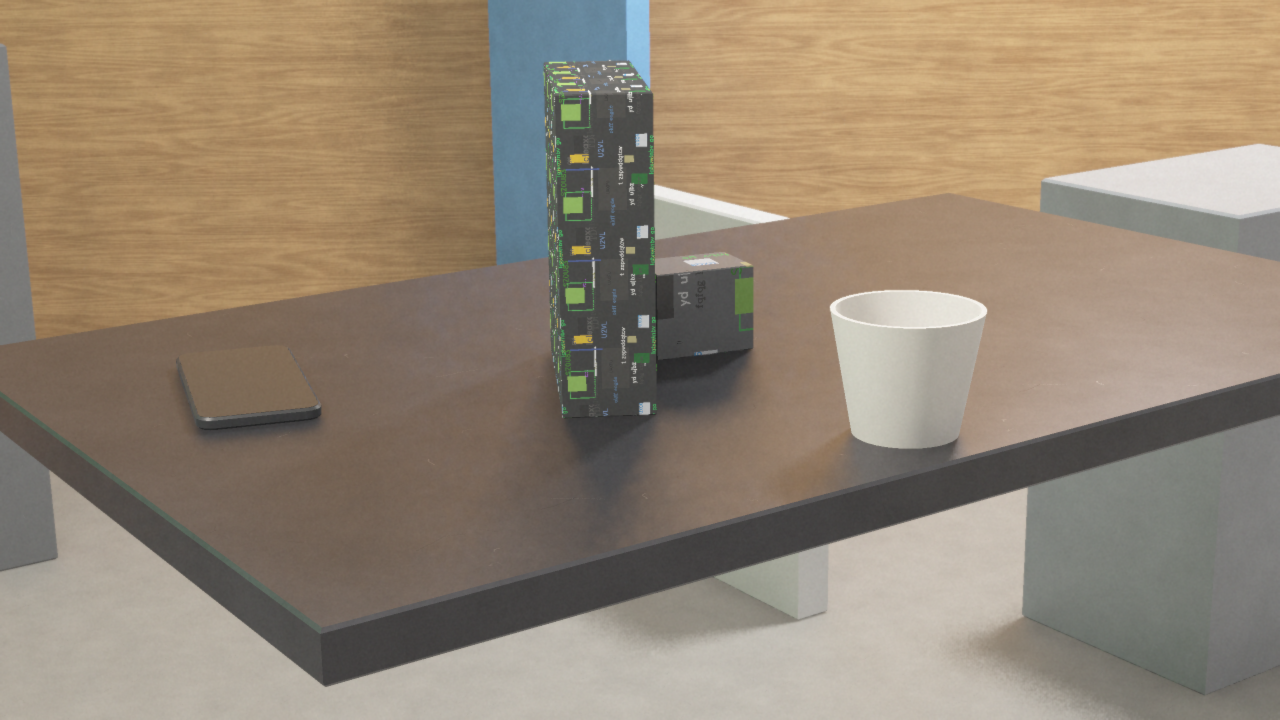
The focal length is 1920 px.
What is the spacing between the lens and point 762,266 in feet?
5.207

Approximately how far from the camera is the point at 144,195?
164.09 inches

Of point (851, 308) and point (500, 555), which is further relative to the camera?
point (851, 308)

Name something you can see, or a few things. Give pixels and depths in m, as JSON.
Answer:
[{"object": "box", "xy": [601, 237], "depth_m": 1.162}]

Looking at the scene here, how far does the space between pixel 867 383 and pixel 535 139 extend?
2.921 metres

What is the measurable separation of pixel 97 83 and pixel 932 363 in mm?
3331

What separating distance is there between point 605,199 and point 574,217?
0.022 m

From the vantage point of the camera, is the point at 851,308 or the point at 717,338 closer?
the point at 851,308

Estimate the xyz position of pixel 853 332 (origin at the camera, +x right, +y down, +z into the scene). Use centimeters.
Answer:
(12.3, -1.6, 111.1)

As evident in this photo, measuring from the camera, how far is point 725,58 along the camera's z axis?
161.74 inches

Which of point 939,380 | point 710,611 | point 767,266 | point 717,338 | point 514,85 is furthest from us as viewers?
point 514,85

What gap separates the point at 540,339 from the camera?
1.373 m

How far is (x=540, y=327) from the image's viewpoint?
1.406 metres

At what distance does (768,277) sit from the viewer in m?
1.549

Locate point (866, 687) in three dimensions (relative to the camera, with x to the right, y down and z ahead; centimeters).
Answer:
(31.4, 45.5, 267.0)

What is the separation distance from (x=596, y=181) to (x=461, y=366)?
214 mm

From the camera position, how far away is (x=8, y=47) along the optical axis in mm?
4078

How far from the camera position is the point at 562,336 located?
1176mm
